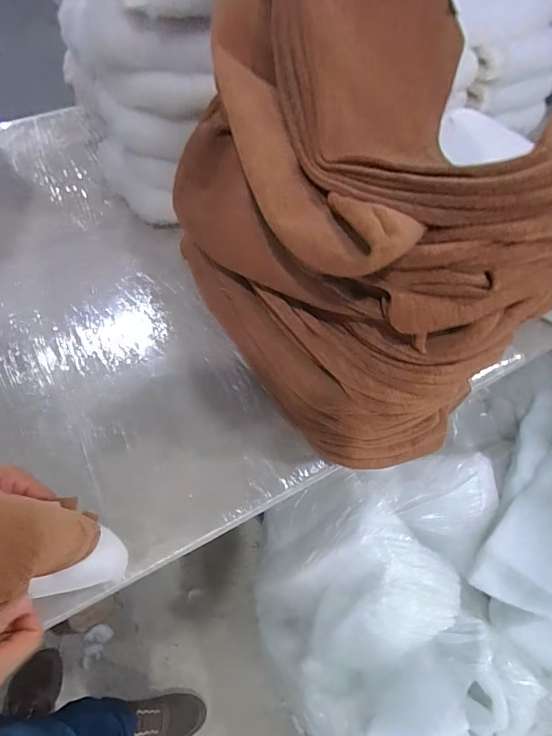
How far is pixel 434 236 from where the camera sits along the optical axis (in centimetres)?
37.0

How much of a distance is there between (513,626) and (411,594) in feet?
0.875

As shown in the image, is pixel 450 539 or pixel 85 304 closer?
pixel 85 304

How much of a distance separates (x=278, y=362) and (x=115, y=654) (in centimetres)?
94.8

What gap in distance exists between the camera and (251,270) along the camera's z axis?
488mm

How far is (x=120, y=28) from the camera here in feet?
2.012

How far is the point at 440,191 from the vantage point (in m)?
0.359

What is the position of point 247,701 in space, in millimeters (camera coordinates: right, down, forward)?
(-74, 836, 911)

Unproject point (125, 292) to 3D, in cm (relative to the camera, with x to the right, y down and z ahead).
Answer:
(-24.9, -11.4, 68.4)

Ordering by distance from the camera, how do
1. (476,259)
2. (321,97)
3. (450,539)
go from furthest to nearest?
1. (450,539)
2. (321,97)
3. (476,259)

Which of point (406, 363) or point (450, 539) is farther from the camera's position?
point (450, 539)

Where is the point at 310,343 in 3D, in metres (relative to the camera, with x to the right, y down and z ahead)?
(0.035, -0.021, 0.482)

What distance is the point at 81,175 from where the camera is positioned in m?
0.847

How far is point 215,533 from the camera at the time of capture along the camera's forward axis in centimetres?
47.6

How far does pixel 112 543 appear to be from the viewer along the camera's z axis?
36.8 centimetres

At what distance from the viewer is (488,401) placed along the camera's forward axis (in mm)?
1109

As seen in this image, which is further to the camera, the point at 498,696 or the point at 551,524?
the point at 551,524

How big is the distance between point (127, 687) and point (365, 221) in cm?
115.2

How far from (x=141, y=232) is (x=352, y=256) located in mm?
535

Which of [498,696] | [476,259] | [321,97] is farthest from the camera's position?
[498,696]

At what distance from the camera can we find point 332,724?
72.4 centimetres

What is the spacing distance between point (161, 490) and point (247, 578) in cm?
73.8

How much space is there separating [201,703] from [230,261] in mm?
1014
